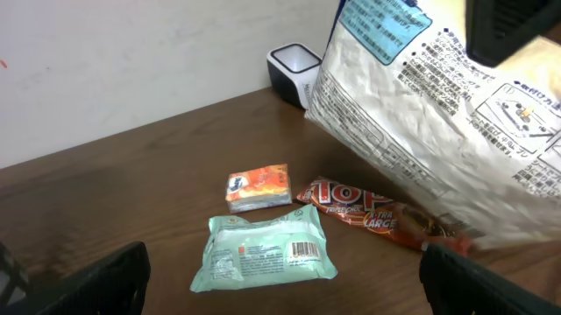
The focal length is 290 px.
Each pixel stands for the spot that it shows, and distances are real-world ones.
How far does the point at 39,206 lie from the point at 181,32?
35.9 centimetres

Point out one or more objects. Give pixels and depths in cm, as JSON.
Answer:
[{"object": "candy bar", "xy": [368, 214], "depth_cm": 29.3}]

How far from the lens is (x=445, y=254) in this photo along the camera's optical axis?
82mm

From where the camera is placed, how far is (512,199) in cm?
14.1

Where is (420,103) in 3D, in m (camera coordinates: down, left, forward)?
(-0.029, -0.074, 0.152)

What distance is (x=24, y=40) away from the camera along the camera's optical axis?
1.458 ft

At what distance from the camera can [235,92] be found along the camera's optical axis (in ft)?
1.997

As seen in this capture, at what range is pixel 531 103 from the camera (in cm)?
12.9

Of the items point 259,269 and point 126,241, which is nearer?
point 259,269

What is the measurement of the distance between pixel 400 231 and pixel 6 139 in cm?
65.3

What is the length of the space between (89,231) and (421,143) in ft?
1.247

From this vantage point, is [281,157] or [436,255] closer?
[436,255]

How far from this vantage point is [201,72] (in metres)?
0.563

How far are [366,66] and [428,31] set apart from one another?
0.035 m

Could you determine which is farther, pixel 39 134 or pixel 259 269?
pixel 39 134

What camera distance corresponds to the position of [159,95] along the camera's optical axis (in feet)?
1.828

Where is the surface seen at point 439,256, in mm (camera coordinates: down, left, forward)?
(30, -47, 84)

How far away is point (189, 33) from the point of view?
521mm
